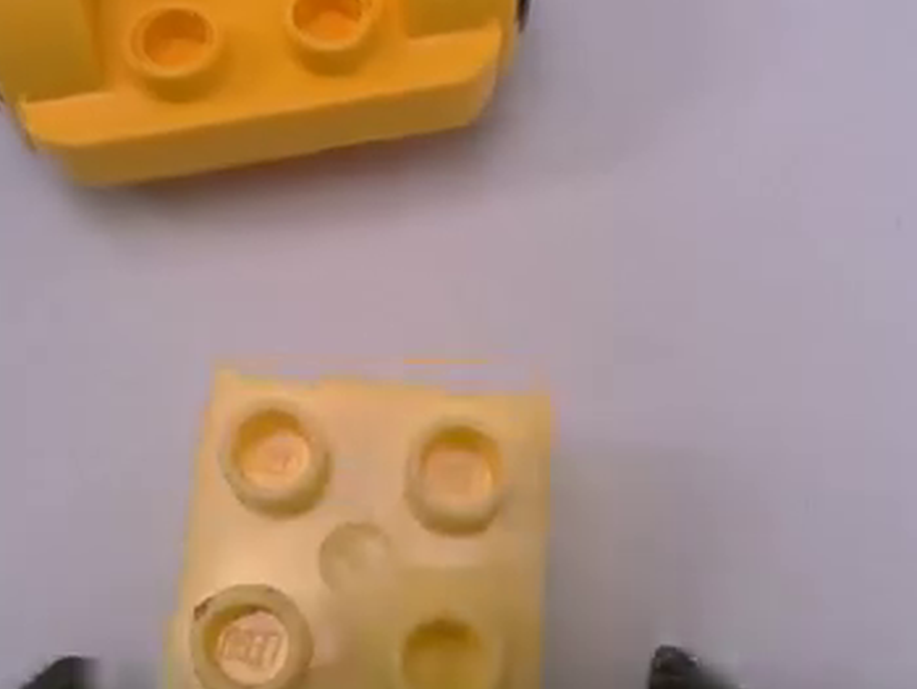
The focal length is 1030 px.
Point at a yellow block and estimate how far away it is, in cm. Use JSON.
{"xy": [352, 669], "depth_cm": 8.6}
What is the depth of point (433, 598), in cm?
8.7
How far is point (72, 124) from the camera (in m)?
0.10
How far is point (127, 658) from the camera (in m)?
0.11
